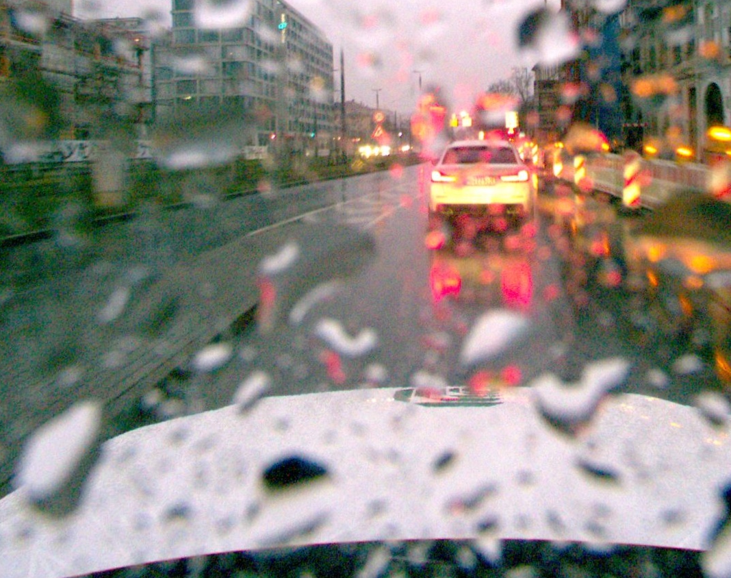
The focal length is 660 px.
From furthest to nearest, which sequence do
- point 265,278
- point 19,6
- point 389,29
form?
1. point 19,6
2. point 389,29
3. point 265,278

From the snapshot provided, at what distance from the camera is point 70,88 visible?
76.3 meters

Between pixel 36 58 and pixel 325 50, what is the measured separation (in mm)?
51840

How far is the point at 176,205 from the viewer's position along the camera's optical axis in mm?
15093

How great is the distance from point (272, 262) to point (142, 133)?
7796 cm

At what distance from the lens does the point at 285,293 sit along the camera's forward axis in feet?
21.8

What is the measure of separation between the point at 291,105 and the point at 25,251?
26502mm

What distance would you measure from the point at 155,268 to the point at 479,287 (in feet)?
16.1

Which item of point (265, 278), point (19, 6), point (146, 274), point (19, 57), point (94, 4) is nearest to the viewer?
point (265, 278)

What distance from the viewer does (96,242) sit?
1481 cm

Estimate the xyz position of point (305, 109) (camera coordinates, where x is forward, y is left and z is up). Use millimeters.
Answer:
(36257, 3291, 9820)

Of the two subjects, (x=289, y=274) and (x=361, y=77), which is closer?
(x=289, y=274)

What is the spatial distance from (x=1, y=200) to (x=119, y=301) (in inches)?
704

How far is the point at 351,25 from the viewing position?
31605 millimetres

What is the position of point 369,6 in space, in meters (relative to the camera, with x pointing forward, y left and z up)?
(31.30, -0.14, 13.82)

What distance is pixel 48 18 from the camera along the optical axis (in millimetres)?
70147

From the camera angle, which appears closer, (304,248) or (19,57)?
(304,248)

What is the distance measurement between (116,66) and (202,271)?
12.0 m

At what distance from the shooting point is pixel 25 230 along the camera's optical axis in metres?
11.0

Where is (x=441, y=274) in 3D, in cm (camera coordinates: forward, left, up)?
(1058, -122, 26)

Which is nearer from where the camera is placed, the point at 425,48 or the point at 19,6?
the point at 425,48

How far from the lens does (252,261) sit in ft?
25.3

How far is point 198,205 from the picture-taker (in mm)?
15643
